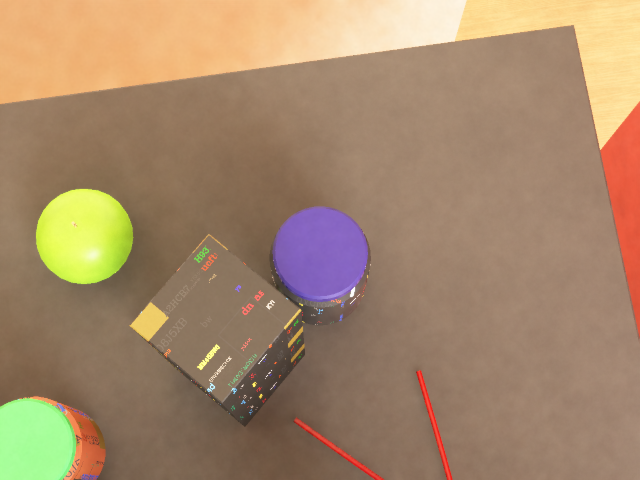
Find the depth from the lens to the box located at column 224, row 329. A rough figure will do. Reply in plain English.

The box located at column 224, row 329 lies at roughly 724 mm from the camera.

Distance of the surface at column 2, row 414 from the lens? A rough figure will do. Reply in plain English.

The picture puts the surface at column 2, row 414 at a depth of 823 mm.

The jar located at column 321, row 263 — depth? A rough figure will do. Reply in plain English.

From the lens, the jar located at column 321, row 263 is about 852 mm away.

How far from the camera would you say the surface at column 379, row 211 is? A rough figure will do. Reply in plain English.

In this image, the depth of the surface at column 379, row 211 is roughly 980 mm.

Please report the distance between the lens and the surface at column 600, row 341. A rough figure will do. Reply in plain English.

The range from the camera to the surface at column 600, row 341 is 956 mm.

